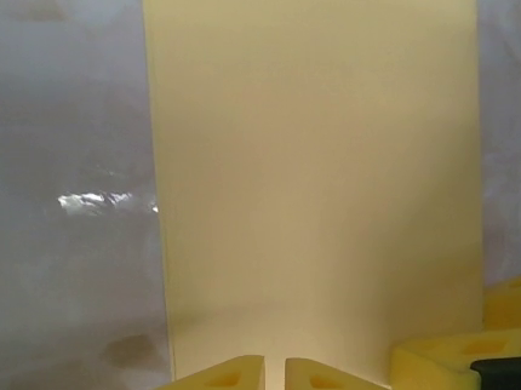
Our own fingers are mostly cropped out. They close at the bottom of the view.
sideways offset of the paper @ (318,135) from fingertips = Right: 1.0 centimetres.
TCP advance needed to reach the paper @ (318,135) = 4.9 centimetres.
